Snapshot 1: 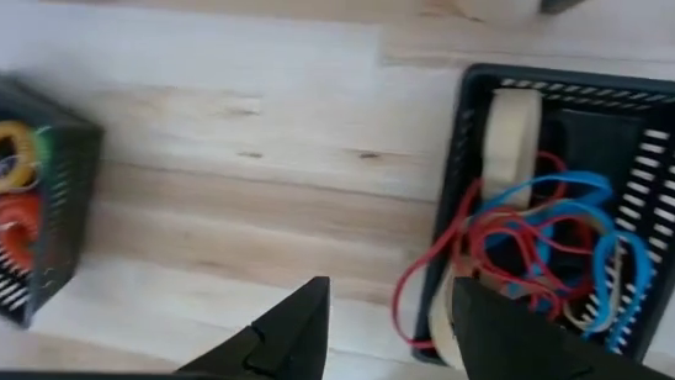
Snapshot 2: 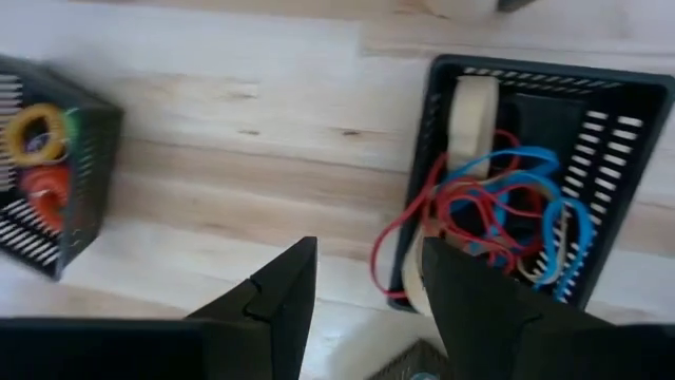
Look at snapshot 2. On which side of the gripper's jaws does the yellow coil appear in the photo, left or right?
left
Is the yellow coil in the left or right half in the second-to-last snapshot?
left
